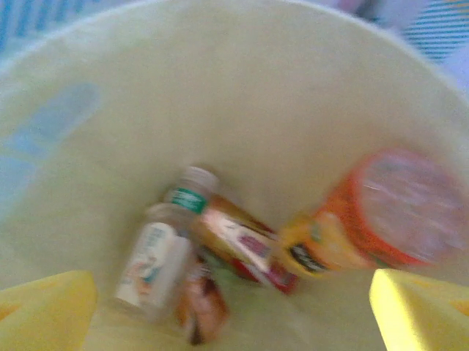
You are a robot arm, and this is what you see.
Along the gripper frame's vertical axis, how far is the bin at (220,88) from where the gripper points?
4.2 centimeters up
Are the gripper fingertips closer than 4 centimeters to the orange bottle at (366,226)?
No
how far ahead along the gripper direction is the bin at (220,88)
12.8 centimeters
